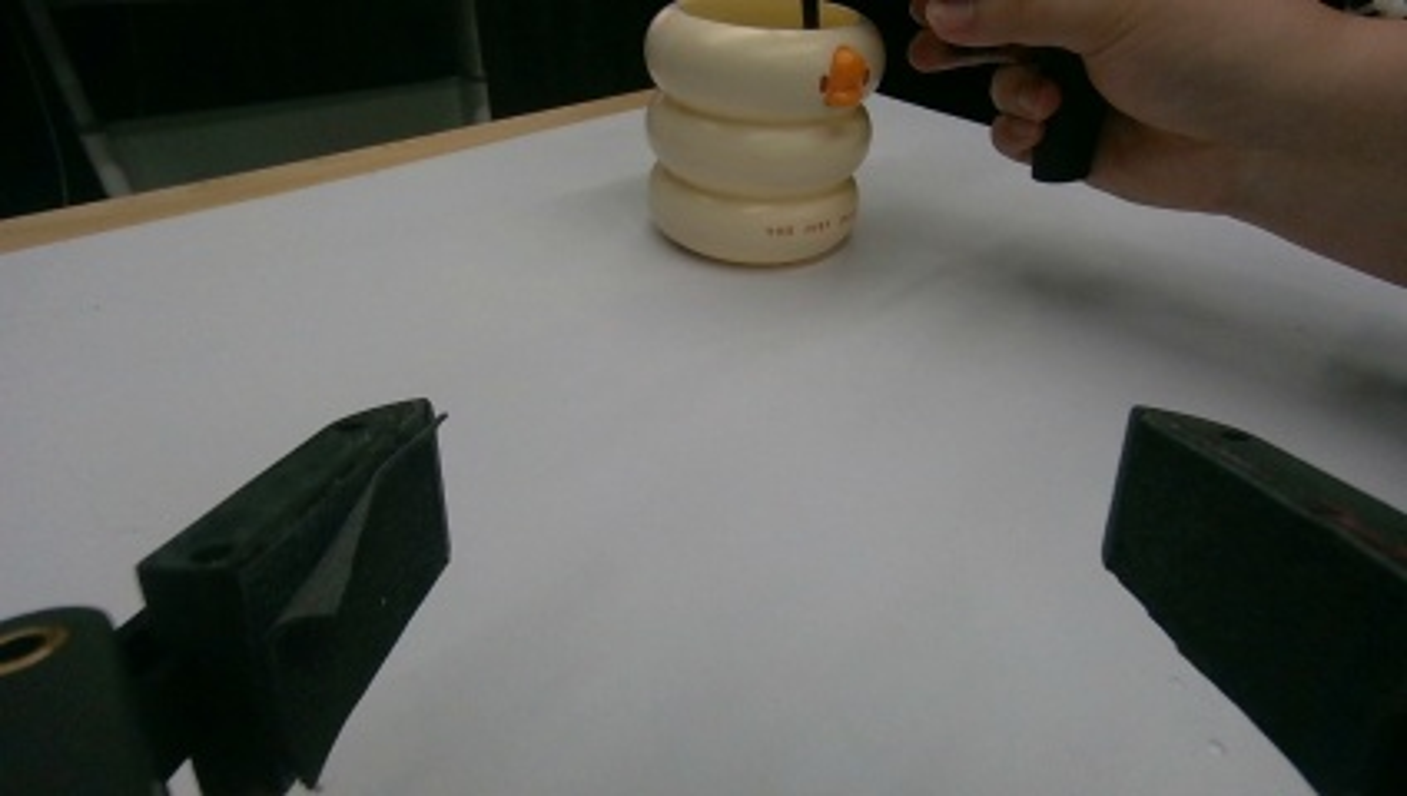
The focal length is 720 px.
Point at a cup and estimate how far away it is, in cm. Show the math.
Position in the image: (754, 117)
Edge pixels: (648, 132), (871, 132)
Size in pixels = 871 - 648 = 223 px
True size ~ 9.6 cm
Depth = focal length * true size / size in pixels = 720 * 9.6 / 223 = 31.0 cm
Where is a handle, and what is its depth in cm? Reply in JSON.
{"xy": [1063, 157], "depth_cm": 29.3}
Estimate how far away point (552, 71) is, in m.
1.89
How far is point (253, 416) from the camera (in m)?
0.24
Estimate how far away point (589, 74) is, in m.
2.00
